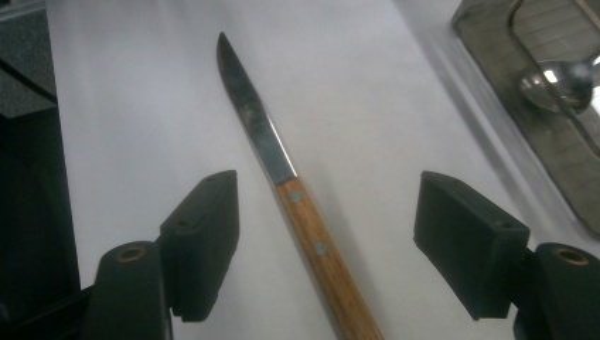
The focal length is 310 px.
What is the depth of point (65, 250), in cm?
23.6
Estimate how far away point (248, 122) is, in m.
0.17
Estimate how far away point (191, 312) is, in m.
0.07
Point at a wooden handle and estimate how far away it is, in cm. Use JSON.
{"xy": [357, 323], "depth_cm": 13.2}
